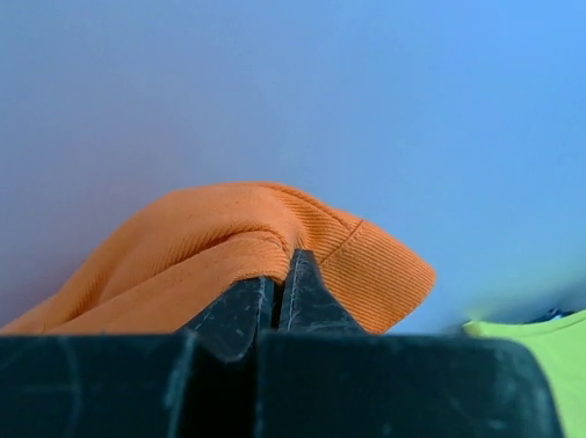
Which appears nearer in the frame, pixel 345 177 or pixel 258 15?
pixel 258 15

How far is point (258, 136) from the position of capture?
0.312 m

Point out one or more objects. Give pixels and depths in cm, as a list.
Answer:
- orange trousers [222, 240]: 15.1 cm

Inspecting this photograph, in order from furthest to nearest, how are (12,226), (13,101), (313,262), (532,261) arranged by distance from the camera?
(532,261), (12,226), (13,101), (313,262)

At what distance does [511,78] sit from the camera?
372 mm

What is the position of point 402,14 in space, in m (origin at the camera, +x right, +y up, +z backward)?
(0.070, 0.132, -0.288)

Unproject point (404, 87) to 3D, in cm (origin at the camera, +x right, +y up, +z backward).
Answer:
(8.3, 9.8, -33.3)

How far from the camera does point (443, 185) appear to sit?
44.3 cm

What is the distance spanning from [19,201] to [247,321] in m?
0.248

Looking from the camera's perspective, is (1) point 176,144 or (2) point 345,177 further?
(2) point 345,177

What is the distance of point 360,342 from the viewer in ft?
0.112

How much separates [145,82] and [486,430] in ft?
0.851

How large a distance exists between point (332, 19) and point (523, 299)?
704 mm

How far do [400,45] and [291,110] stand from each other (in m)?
0.087

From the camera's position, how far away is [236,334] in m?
0.080

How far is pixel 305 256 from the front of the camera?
134 millimetres

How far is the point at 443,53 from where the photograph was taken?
325 mm

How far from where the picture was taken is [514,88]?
383 mm
